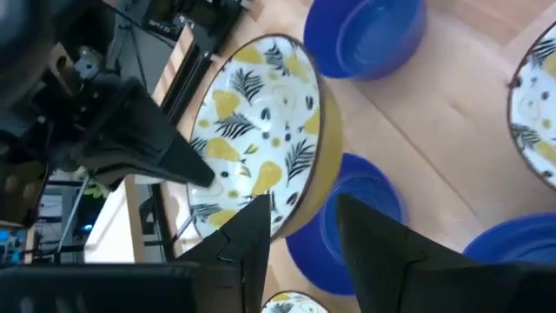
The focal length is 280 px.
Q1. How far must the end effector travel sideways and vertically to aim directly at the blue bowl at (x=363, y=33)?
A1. Right 3.1in and up 3.1in.

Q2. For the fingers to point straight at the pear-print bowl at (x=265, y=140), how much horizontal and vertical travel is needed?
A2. Left 0.8in and up 0.2in.

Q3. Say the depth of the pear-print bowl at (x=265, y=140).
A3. Approx. 7.0in.

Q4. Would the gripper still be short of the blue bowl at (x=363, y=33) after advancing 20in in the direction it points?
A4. Nope.

